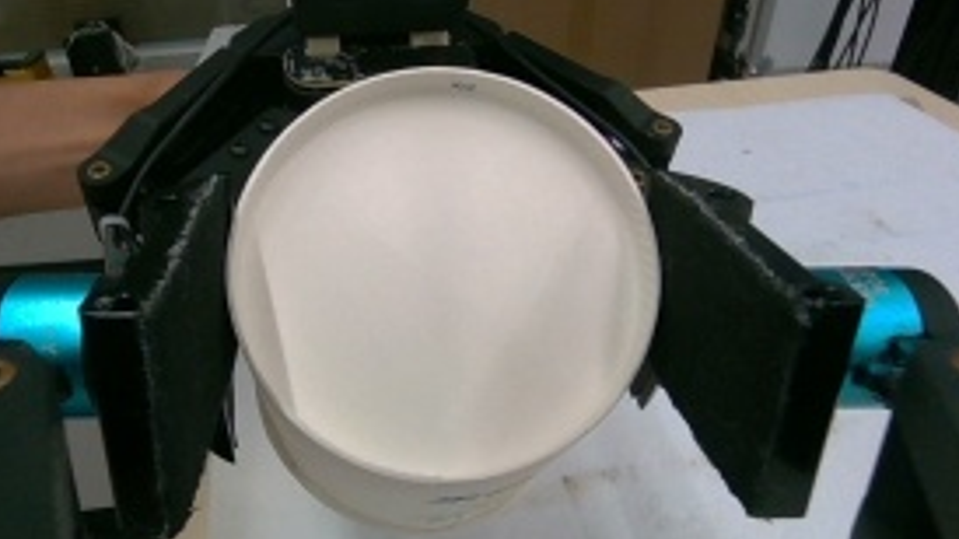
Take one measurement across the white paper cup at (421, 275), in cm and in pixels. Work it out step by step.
True size ≈ 5.5 cm
Opposite edges: (291, 126), (569, 446)
Apparent size = √((569 − 291)² + (446 − 126)²) = 424 px
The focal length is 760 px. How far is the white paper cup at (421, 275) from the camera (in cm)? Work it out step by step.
Depth = focal length × true size ÷ apparent size = 760 × 5.5 ÷ 424 = 9.9 cm
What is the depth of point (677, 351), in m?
0.10
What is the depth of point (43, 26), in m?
2.54
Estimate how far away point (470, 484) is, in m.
0.09
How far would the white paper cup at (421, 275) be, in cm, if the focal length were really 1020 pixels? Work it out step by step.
Depth = focal length × true size ÷ apparent size = 1020 × 5.5 ÷ 424 = 13.2 cm
